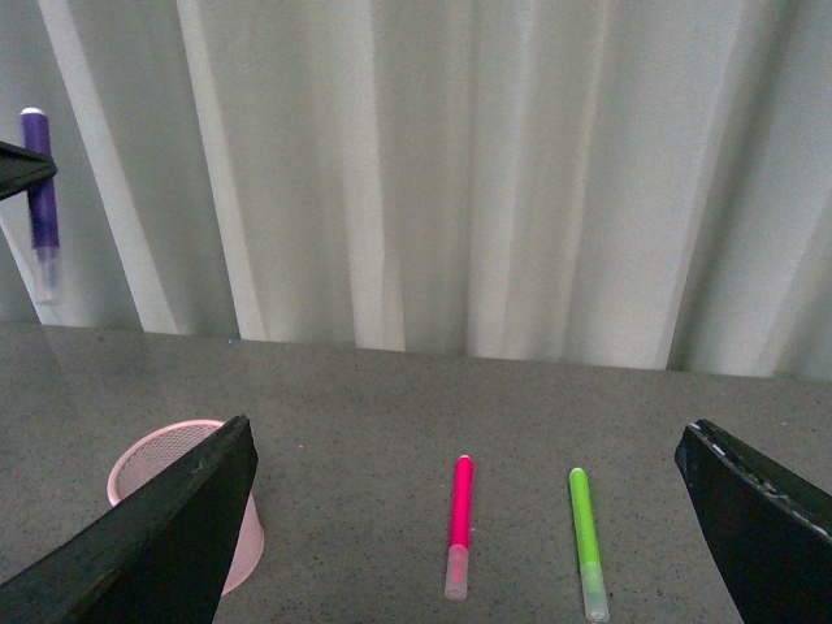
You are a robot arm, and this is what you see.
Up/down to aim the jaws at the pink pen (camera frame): Down.
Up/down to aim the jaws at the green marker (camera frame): Down.
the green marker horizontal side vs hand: Right.
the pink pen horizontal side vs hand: Right.
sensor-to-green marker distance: 363 millimetres.
